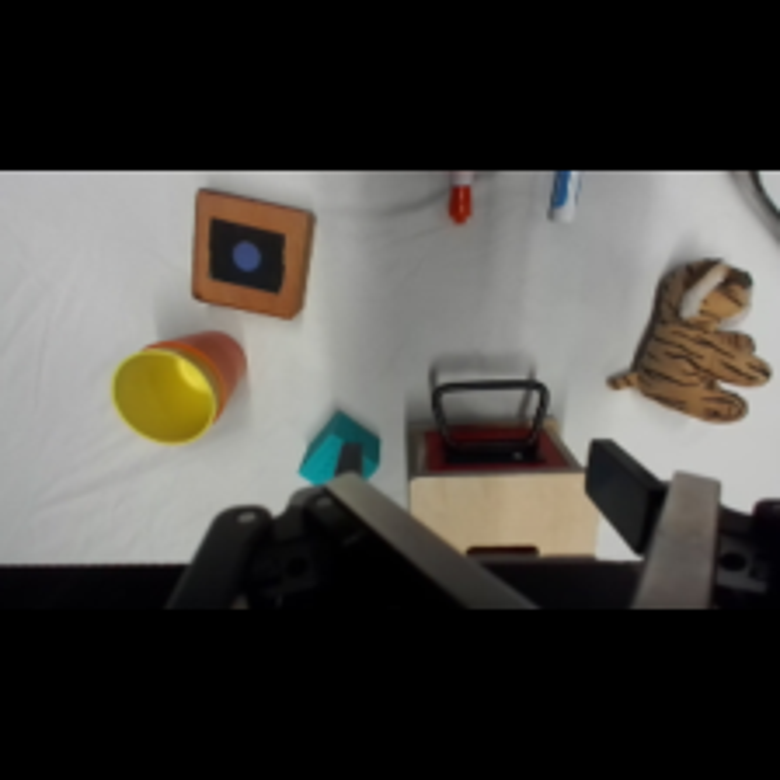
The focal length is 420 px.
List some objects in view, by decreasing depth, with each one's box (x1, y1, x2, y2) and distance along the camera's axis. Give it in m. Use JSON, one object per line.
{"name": "teal block", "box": [299, 411, 380, 484], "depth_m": 0.400}
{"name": "yellow cup", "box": [111, 348, 219, 446], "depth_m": 0.380}
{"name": "tiger plush toy", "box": [609, 261, 770, 421], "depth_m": 0.356}
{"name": "red marker", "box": [449, 171, 477, 223], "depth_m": 0.354}
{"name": "blue marker", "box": [550, 171, 582, 223], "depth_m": 0.353}
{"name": "brown square coaster", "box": [192, 192, 313, 320], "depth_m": 0.349}
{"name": "wooden box", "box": [407, 418, 599, 557], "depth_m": 0.341}

